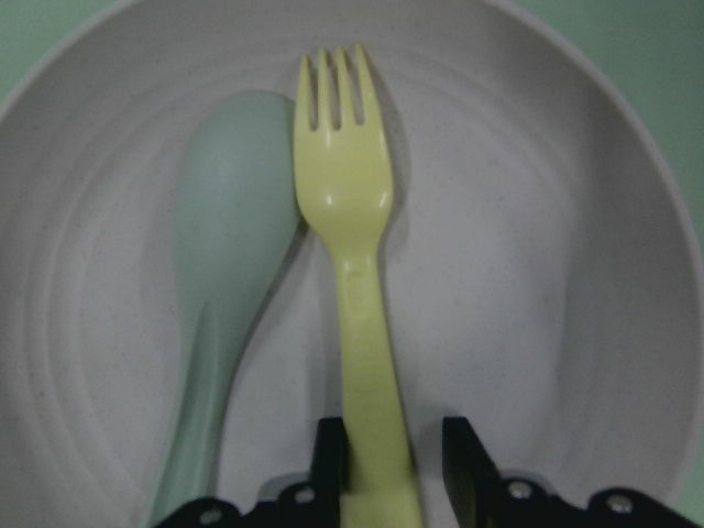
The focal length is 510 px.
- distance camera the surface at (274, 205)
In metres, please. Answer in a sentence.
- The camera is separated from the surface at (274, 205) by 0.131m.
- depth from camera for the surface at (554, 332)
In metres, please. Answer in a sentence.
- Seen from the camera, the surface at (554, 332) lies at a depth of 0.145m.
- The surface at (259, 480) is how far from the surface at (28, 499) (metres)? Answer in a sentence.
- The actual distance between the surface at (28, 499) and the surface at (259, 480) is close to 0.066m.
